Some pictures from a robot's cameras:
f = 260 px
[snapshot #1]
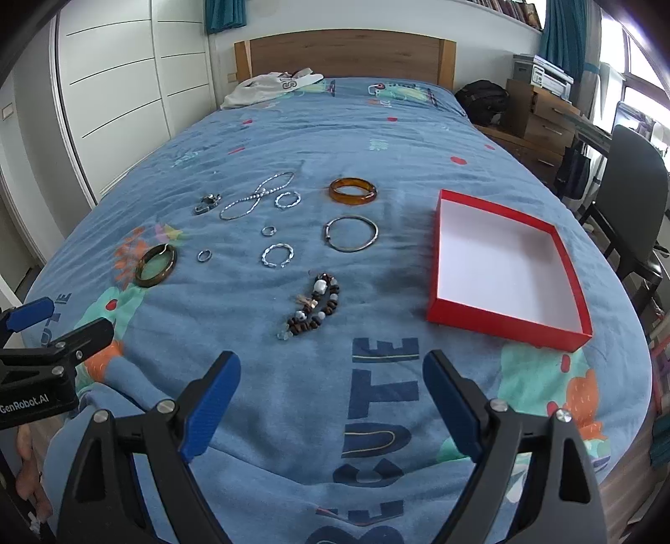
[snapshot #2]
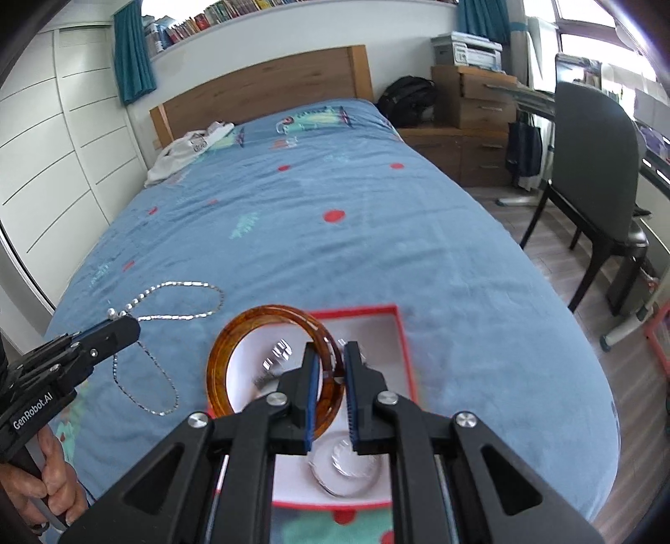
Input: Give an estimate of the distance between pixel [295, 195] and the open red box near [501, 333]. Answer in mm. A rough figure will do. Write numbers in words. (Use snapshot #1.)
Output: three hundred forty-four millimetres
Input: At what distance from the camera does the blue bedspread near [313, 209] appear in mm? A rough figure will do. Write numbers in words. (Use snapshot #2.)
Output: five hundred thirty-two millimetres
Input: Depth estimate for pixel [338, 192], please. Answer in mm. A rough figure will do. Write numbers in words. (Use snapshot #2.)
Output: five hundred seventy-three millimetres
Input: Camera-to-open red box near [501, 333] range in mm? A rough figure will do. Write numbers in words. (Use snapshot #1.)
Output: two hundred twelve millimetres
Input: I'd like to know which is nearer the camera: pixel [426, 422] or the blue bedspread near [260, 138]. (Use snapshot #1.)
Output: pixel [426, 422]
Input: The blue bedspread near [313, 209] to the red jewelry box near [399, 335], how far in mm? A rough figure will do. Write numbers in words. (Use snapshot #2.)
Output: three hundred fifty-eight millimetres
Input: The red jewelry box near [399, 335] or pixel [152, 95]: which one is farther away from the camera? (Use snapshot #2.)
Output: pixel [152, 95]
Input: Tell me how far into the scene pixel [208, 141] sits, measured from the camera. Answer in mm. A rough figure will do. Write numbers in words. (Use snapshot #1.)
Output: six hundred eighty millimetres
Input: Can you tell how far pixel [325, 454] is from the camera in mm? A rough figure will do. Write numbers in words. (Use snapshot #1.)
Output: one hundred sixty-seven millimetres
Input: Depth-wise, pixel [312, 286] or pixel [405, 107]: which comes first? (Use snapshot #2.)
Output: pixel [312, 286]
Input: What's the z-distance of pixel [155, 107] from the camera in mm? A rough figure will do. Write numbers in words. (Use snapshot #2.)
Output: one thousand two hundred two millimetres
